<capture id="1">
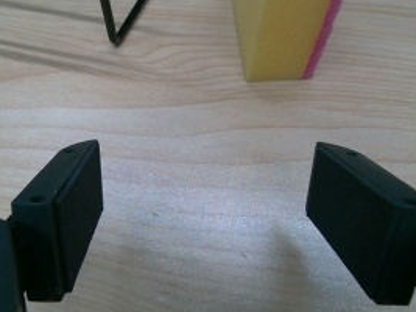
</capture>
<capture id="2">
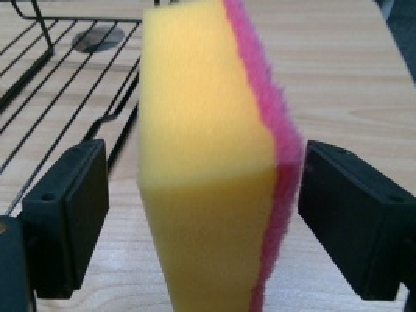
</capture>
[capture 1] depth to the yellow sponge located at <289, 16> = 12.6 cm
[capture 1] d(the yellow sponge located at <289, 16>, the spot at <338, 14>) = 7.2 cm
